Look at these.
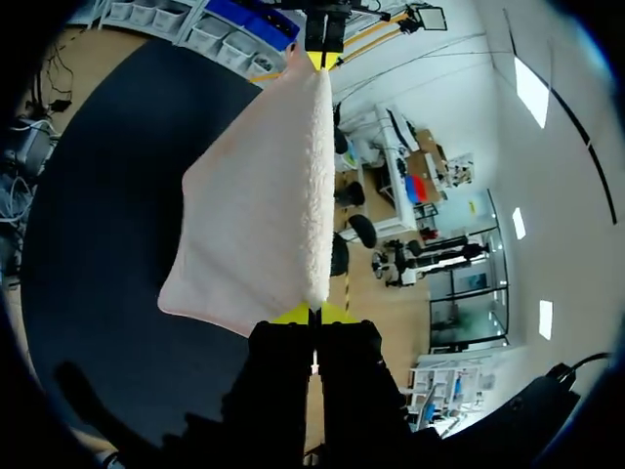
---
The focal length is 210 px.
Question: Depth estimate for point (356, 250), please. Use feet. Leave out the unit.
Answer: 7.1

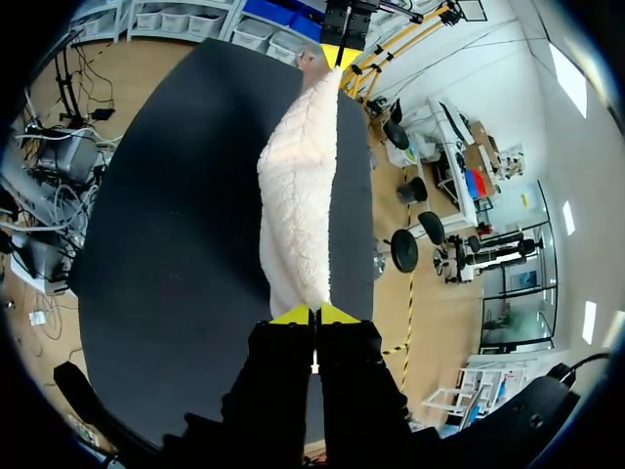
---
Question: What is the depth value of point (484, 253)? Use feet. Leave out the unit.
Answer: 6.2

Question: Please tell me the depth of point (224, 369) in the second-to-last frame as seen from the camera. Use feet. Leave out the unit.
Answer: 1.2

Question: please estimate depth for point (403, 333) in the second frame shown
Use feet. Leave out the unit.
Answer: 5.3

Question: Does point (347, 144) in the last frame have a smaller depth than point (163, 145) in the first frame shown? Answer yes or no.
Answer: no

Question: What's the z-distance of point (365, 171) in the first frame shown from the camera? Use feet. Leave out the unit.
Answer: 8.6

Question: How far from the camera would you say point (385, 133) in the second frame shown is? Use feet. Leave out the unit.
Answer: 4.4

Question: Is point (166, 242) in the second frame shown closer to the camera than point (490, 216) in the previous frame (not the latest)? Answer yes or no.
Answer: yes

